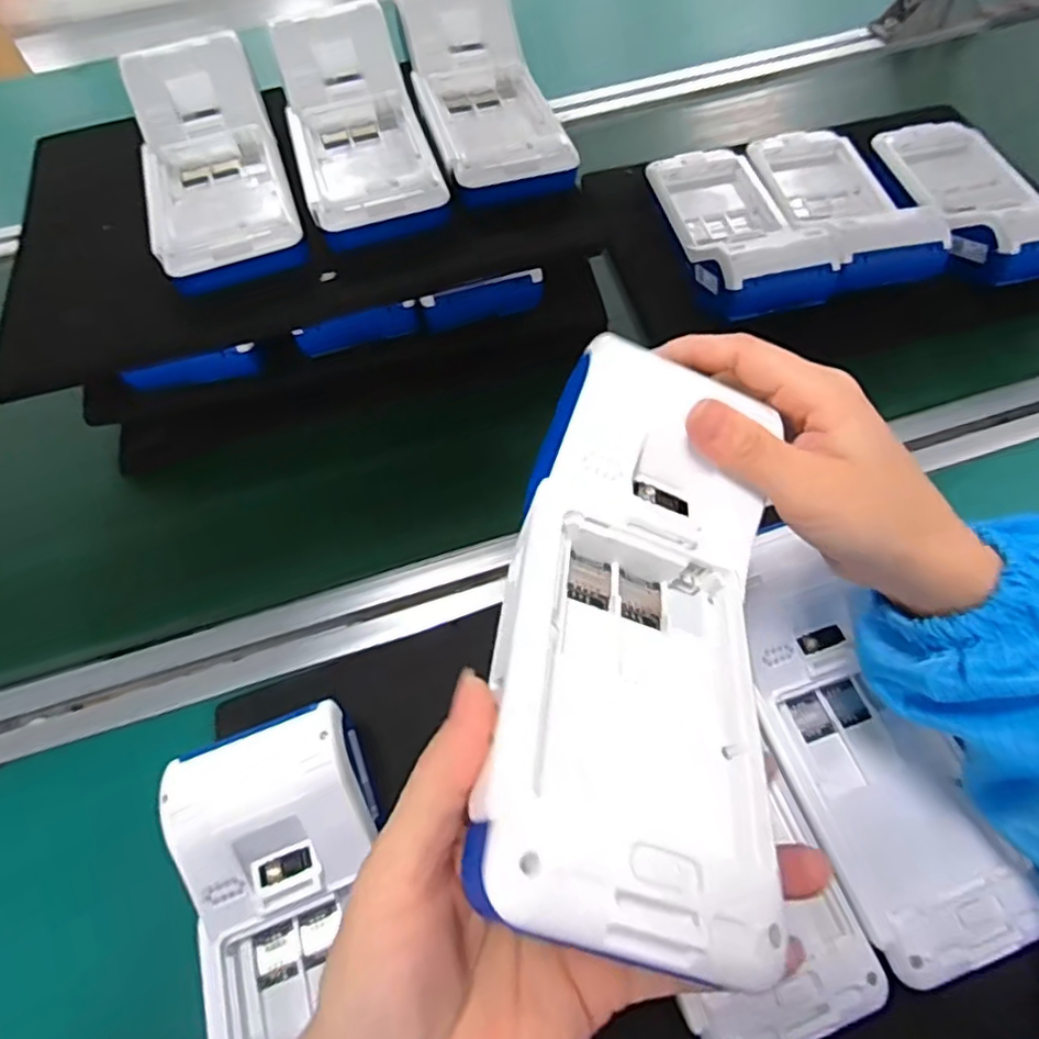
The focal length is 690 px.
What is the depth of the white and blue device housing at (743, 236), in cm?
51.4
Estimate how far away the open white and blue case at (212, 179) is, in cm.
41.5
